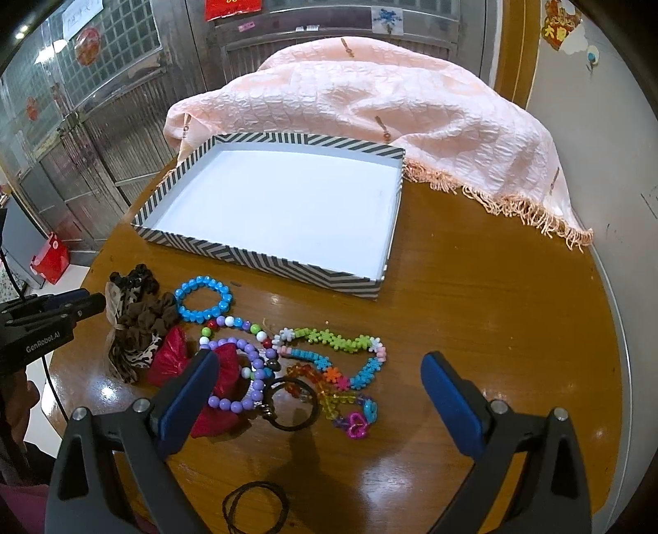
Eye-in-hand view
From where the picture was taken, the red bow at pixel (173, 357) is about 19 cm away.
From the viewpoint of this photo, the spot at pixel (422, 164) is 33 cm away.
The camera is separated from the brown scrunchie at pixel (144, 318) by 21 cm.
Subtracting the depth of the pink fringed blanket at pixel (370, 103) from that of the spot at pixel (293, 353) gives -13 cm.
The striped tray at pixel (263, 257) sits 22 cm from the camera.
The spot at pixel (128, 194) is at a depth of 97 cm.
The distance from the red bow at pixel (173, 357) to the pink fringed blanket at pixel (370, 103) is 43 cm.
